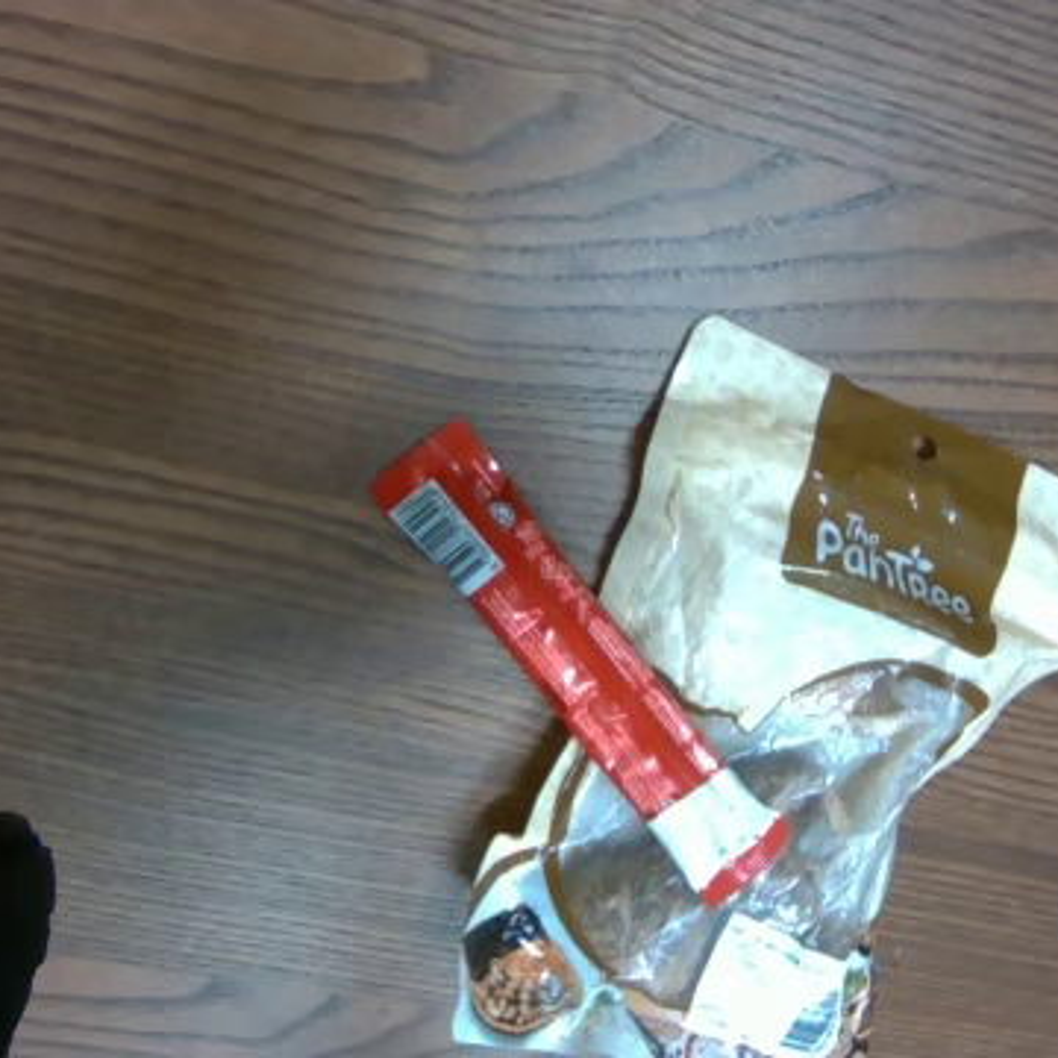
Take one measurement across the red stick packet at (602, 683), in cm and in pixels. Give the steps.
Physical size ≈ 15.8 cm
Edge pixels: (412, 451), (757, 871)
Apparent size = √((757 - 412)² + (871 - 451)²) = 544 px
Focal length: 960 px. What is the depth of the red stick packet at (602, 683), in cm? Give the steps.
Distance = focal length · physical size / apparent size = 960 · 15.8 / 544 = 27.9 cm
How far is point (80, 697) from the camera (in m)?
0.279
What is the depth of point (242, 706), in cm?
28.5
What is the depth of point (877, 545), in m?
0.269
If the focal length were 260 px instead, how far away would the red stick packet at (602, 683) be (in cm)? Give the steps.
Distance = focal length · physical size / apparent size = 260 · 15.8 / 544 = 7.6 cm
